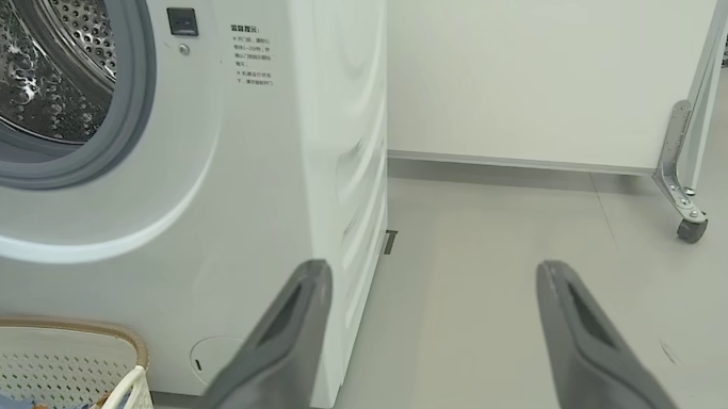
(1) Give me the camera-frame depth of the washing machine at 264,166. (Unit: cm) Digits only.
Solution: 46.5
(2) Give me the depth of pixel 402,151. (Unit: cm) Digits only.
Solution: 114.8
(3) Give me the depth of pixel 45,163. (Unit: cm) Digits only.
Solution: 52.5
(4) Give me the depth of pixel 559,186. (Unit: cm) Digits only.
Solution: 116.9
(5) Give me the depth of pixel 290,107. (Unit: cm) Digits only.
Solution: 43.6
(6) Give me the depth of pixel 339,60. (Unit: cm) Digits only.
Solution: 55.4
